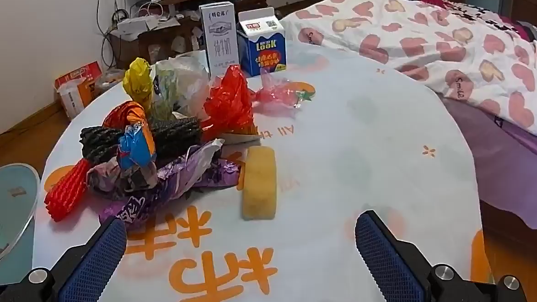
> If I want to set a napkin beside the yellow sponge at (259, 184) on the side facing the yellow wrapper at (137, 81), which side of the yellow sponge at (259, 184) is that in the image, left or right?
left
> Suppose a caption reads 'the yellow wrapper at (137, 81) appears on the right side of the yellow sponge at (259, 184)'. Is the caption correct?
no
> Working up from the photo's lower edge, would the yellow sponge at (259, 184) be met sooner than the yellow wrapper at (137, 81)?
yes
